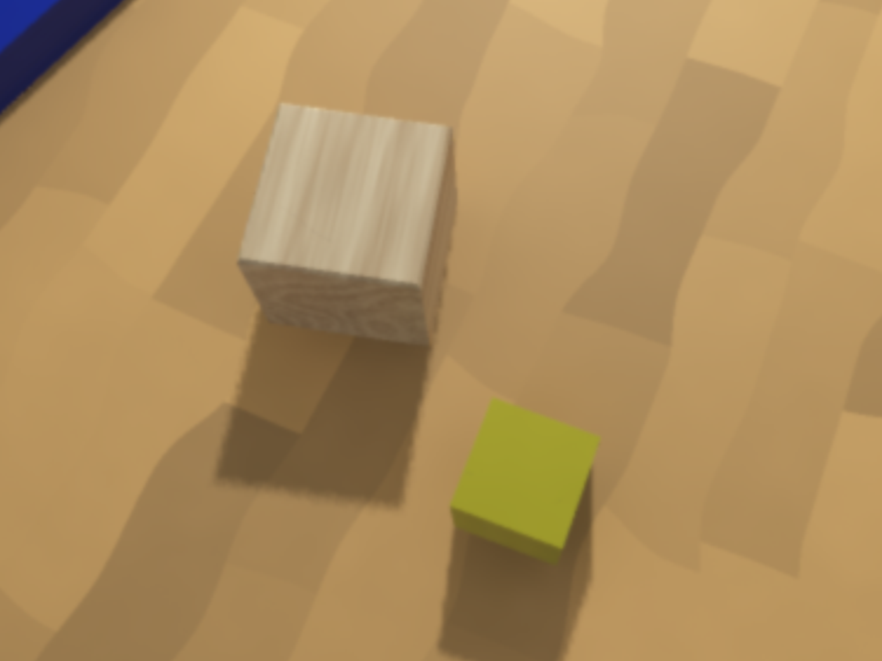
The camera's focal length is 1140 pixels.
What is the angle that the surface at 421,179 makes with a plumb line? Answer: 90 degrees.
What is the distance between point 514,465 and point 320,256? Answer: 7.9 cm.
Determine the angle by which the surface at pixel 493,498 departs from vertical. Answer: 90 degrees.
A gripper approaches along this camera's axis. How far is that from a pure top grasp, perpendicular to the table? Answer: 19 degrees.
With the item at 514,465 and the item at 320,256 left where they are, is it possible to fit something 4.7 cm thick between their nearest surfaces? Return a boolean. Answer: False
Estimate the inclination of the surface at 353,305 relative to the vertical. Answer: 0 degrees.
